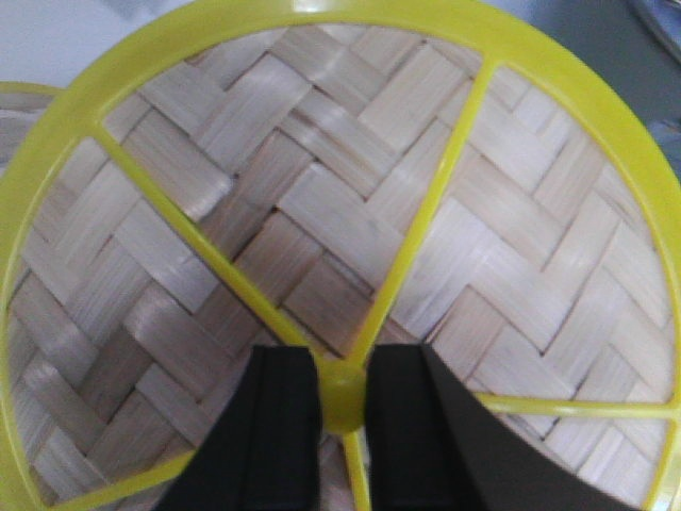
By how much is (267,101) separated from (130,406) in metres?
0.084

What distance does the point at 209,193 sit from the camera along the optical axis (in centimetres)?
13.5

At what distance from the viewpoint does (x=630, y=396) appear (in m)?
0.138

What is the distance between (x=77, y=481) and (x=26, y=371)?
3.1 cm

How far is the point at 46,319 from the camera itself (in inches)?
5.37

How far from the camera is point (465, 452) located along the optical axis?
77mm

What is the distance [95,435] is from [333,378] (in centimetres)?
6.1

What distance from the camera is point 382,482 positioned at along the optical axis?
0.082m

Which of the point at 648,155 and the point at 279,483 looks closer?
the point at 279,483

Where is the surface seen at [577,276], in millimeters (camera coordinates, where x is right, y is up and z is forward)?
(65, -9, 142)

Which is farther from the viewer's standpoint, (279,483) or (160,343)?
(160,343)

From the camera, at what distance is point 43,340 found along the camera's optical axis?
135mm

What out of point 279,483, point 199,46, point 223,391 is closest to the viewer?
point 279,483

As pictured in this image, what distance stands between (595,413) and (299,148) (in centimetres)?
10.1

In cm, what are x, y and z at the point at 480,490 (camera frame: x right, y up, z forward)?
(1.9, -3.2, 6.9)

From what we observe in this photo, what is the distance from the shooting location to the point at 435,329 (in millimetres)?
131

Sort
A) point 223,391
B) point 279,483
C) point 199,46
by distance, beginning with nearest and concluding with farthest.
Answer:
point 279,483
point 223,391
point 199,46

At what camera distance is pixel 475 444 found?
7.9 centimetres

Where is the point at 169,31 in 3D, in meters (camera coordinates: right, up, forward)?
(-0.047, 0.059, 0.148)

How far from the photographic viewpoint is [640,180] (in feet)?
0.502

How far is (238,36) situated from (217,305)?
7.7cm

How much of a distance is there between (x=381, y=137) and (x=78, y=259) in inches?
3.38

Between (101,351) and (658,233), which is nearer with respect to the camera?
(101,351)
